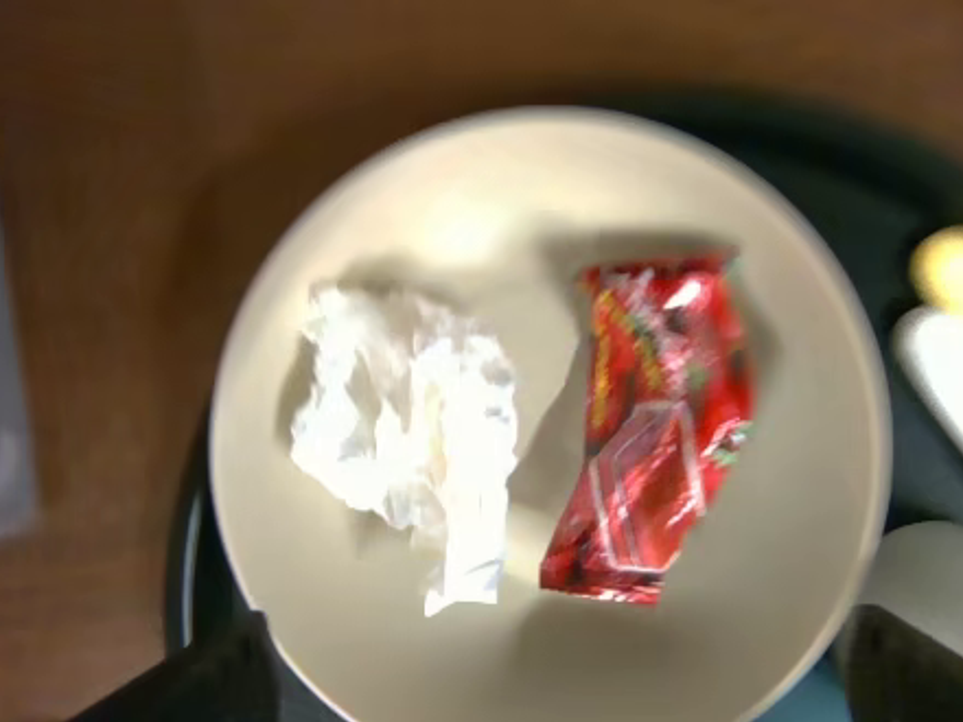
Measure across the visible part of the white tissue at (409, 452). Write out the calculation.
True size ≈ 7.3 cm
Opposite edges: (292, 439), (512, 464)
Apparent size = √((512 − 292)² + (464 − 439)²) = 221 px
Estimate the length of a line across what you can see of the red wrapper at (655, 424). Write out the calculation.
True size ≈ 11.9 cm
Opposite edges: (630, 600), (679, 258)
Apparent size = √((679 − 630)² + (600 − 258)²) = 345 px
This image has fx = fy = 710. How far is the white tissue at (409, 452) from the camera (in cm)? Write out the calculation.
Depth = focal length × true size / apparent size = 710 × 7.3 / 221 = 23.5 cm
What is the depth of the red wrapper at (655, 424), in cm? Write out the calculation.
Depth = focal length × true size / apparent size = 710 × 11.9 / 345 = 24.5 cm
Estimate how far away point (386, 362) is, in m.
0.241
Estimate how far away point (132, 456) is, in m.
0.276
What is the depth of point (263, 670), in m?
0.091
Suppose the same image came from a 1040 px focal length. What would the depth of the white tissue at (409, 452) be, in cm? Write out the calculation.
Depth = focal length × true size / apparent size = 1040 × 7.3 / 221 = 34.4 cm
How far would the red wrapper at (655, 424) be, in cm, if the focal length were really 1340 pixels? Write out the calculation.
Depth = focal length × true size / apparent size = 1340 × 11.9 / 345 = 46.2 cm
